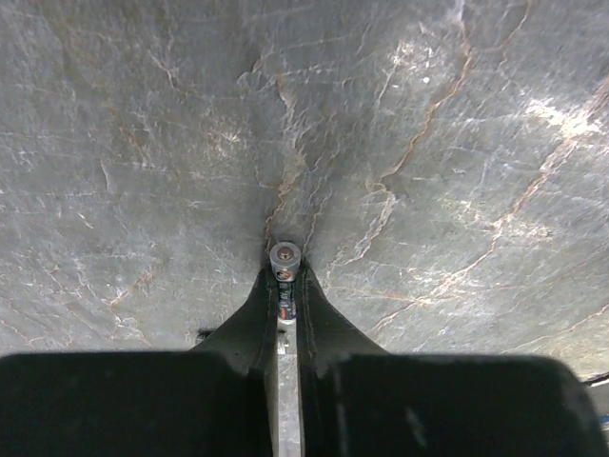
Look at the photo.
Is it the point at 146,164 or the point at 130,266 that's farther from the camera? Tell me briefly. -> The point at 130,266 sits farther back.
How far away does the point at 426,22 sit from the point where this was shot in millimeters? Tell me briefly. -> Approximately 80 millimeters.
Let me check the distance from the point at 50,161 to the point at 25,69. (in millimeters) Tell me briefly. -> About 28 millimeters apart.
Along the optical axis, what's the offset from the point at 219,347 to the point at 50,161 in millimeters? Tell me briefly. -> 32 millimeters more distance.
Range to the point at 25,69 in millimeters? Tell me briefly. -> Its depth is about 88 millimeters.
What is the depth value of the point at 462,327 in millimeters? Tell me briefly. -> Estimated at 184 millimeters.
